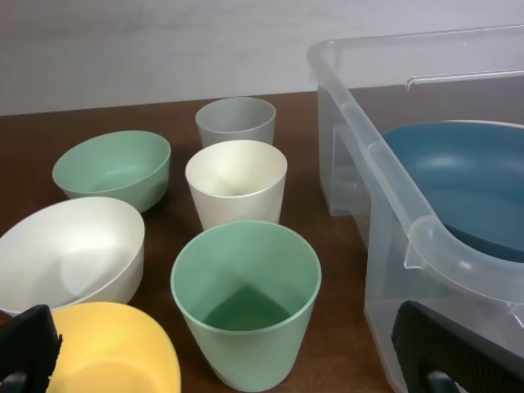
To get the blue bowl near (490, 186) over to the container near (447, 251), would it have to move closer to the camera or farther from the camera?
closer

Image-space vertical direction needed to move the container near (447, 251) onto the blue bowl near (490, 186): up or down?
up

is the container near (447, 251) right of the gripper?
Yep

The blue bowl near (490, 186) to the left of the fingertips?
Nope

